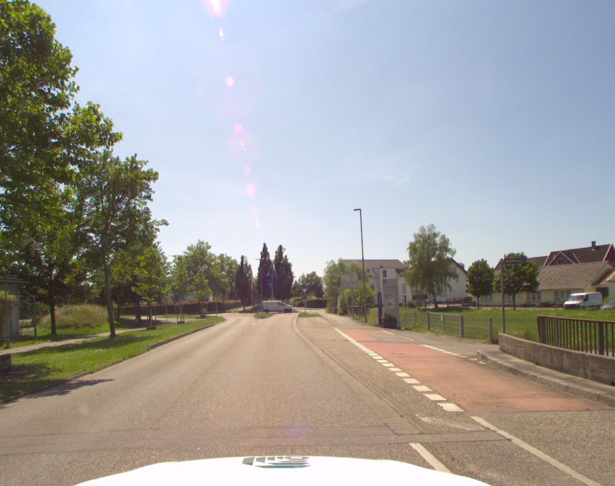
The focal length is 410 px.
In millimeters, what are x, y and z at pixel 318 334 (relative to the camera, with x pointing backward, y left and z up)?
(-19819, -496, -4468)

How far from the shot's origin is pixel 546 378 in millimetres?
7342

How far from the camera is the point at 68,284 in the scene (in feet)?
98.7

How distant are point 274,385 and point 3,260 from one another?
13577 mm

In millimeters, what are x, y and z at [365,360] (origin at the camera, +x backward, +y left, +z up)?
(-10468, -1478, -3027)

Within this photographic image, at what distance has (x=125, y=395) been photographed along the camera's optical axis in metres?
6.72

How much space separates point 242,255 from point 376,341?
59627 mm

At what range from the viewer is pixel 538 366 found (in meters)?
8.41

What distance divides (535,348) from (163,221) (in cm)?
2422

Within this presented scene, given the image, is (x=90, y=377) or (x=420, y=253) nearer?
(x=90, y=377)

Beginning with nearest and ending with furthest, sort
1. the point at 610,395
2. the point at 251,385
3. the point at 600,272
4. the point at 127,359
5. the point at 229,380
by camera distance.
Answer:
the point at 610,395, the point at 251,385, the point at 229,380, the point at 127,359, the point at 600,272

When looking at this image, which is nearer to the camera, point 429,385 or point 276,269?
point 429,385

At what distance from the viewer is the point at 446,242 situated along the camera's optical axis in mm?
72587

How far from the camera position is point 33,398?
6.68 metres

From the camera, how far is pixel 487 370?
8.71 m

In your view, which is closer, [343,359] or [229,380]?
[229,380]

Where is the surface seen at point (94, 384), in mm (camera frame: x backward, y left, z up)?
(-7987, 4528, -2944)

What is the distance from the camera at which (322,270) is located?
5228 centimetres

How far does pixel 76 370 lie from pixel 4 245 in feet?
29.2

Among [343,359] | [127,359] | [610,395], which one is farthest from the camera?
[127,359]

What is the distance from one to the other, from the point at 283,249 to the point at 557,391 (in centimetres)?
6740

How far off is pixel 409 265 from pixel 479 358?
61660 millimetres

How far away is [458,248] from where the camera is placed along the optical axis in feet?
235
